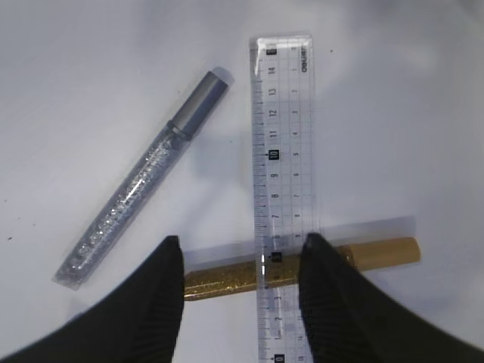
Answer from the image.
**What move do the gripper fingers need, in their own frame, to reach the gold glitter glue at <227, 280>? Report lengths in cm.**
left 0.6, down 5.6, forward 4.6

